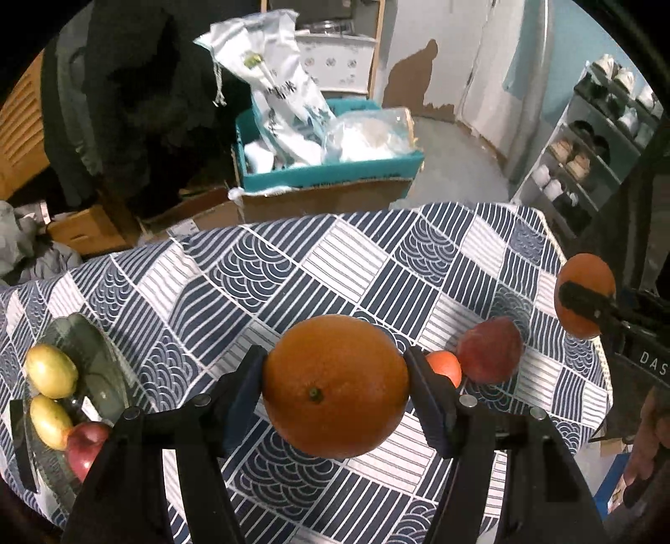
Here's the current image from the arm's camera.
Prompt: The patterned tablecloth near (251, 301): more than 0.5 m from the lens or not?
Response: No.

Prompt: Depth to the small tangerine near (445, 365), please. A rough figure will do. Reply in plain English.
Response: Looks like 0.21 m.

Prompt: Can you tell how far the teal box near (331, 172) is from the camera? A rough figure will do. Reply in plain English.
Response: Roughly 0.41 m from the viewpoint.

